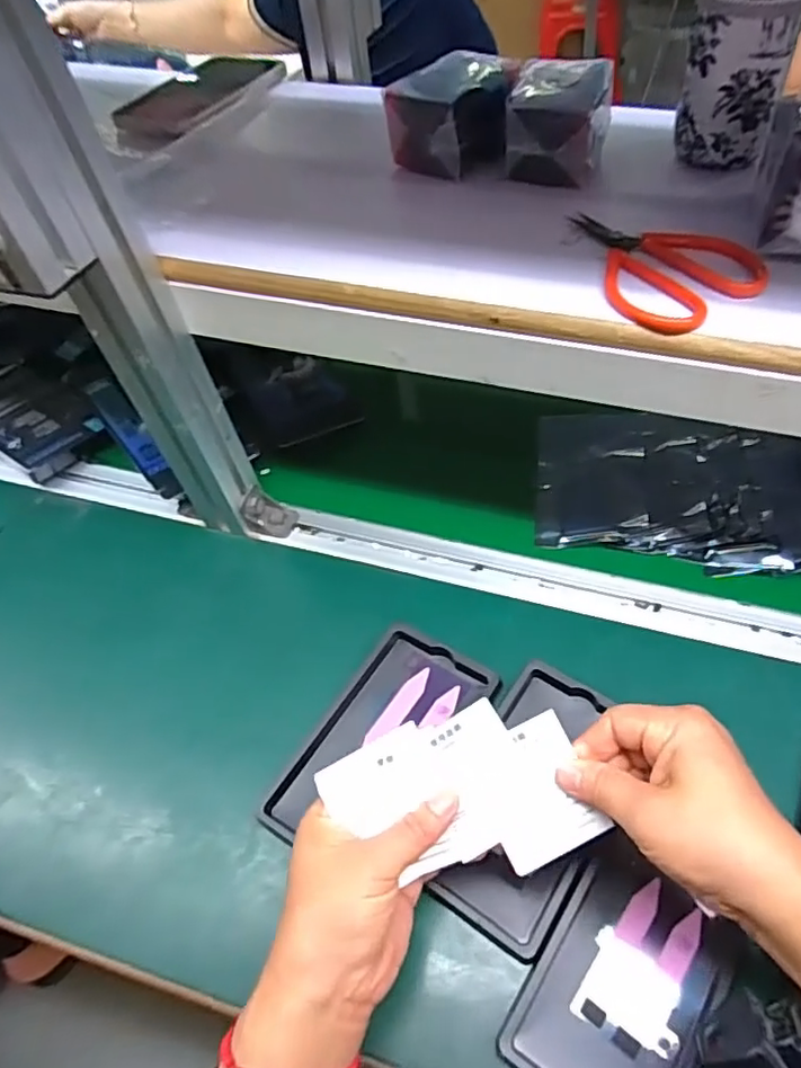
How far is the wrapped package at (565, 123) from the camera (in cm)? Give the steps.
Opposite edges: (558, 59), (559, 187)
Real size ≈ 9.1 cm
Size in pixels = sqrt((559 - 558)^2 + (187 - 59)^2) = 128 px
Focal length ≈ 660 px
Depth = focal length * real size / size in pixels = 660 * 9.1 / 128 = 46.9 cm
